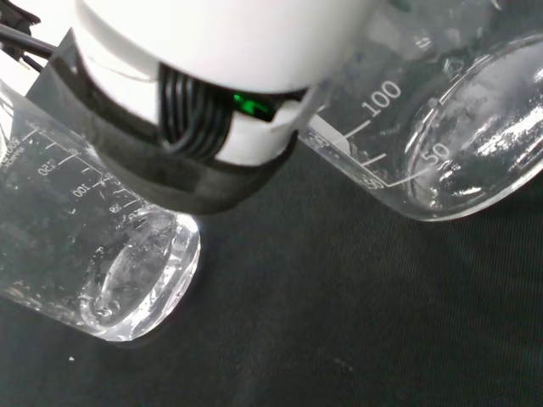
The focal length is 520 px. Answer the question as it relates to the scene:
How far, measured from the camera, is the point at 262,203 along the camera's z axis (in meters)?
0.207

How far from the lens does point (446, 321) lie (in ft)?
0.437

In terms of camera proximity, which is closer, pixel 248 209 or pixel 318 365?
pixel 318 365

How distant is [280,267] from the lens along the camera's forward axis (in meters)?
0.181

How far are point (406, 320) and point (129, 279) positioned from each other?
0.339 ft

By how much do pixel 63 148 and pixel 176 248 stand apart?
5.7 centimetres

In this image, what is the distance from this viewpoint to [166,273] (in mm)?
200

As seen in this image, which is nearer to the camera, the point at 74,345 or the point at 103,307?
the point at 103,307

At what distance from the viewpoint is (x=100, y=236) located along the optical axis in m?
0.181

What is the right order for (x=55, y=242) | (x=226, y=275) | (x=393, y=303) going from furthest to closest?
1. (x=226, y=275)
2. (x=55, y=242)
3. (x=393, y=303)

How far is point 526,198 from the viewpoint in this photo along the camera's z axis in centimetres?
13.8

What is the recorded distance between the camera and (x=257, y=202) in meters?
0.210

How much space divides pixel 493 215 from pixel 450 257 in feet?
0.052

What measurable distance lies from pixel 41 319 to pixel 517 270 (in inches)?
9.05

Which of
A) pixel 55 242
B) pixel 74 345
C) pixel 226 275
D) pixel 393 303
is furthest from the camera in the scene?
pixel 74 345

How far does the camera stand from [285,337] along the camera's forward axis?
16.3 centimetres

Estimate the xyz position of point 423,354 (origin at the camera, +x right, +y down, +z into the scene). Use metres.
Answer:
(0.038, 0.038, 0.132)

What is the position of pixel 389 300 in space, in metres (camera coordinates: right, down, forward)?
(0.033, 0.027, 0.147)

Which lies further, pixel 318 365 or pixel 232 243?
pixel 232 243

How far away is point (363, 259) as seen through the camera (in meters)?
0.161

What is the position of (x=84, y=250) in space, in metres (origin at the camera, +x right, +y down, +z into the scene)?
(-0.065, 0.016, 0.180)
